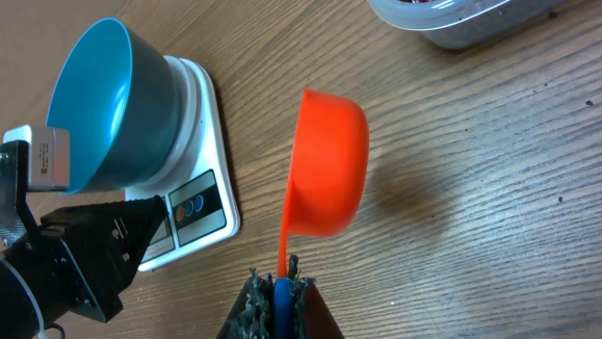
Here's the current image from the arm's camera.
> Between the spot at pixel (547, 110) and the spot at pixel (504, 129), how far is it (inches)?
Around 0.9 in, point to point.
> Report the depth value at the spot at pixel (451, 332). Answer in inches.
Somewhere near 7.8 in.
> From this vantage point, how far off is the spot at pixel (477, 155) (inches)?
It's about 8.2 in away.
